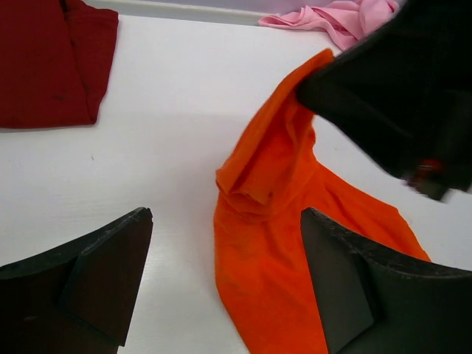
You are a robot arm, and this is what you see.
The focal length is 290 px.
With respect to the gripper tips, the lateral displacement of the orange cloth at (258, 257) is 1.3 in to the right.
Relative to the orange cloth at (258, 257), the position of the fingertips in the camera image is higher.
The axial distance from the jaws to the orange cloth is 2.9 in.
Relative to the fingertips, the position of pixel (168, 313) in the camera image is lower.
